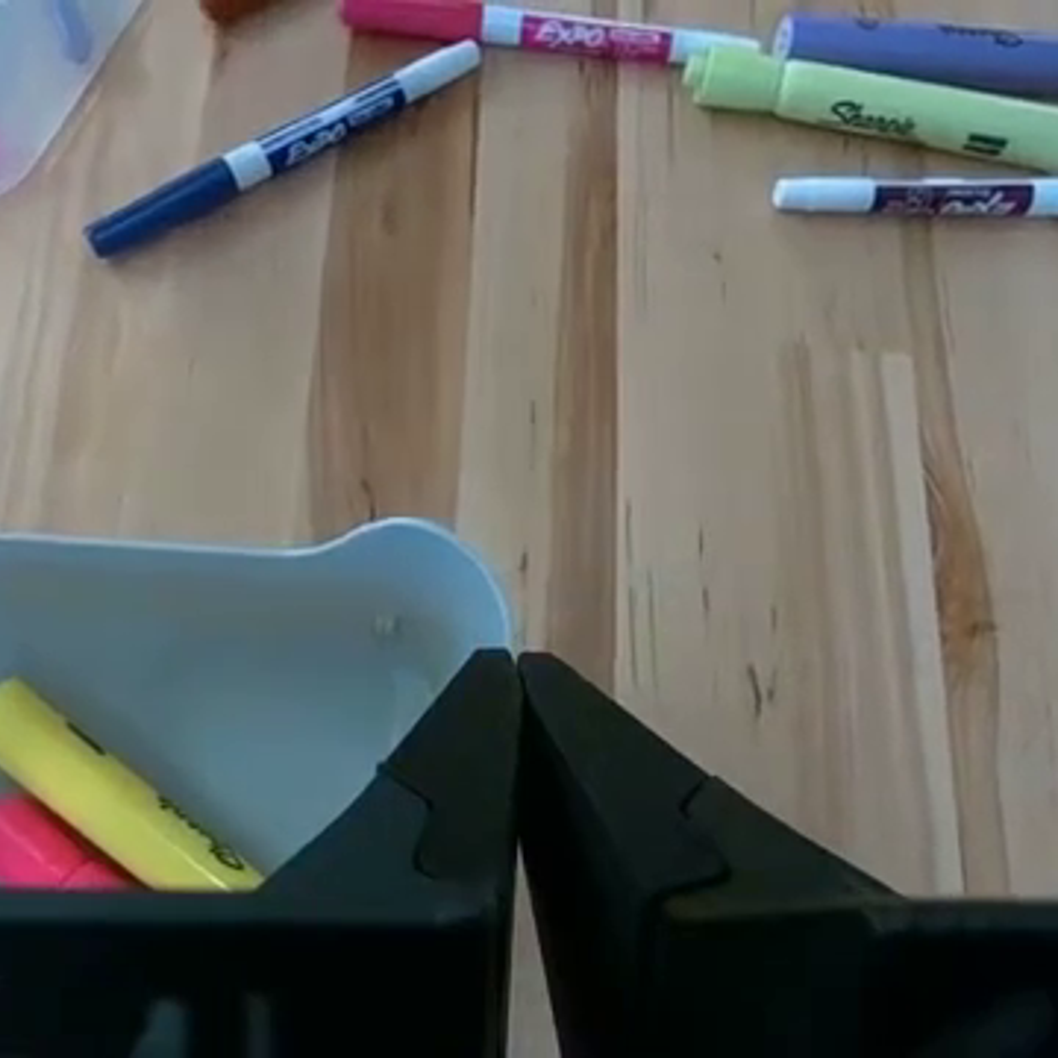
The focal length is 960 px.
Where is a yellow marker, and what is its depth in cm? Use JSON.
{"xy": [19, 733], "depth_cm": 22.0}
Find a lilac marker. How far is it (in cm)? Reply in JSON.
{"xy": [974, 57], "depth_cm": 29.8}
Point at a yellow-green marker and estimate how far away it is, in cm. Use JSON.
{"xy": [968, 121], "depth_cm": 28.9}
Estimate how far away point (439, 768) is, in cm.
7.5
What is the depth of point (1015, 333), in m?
0.28
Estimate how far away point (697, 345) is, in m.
0.28
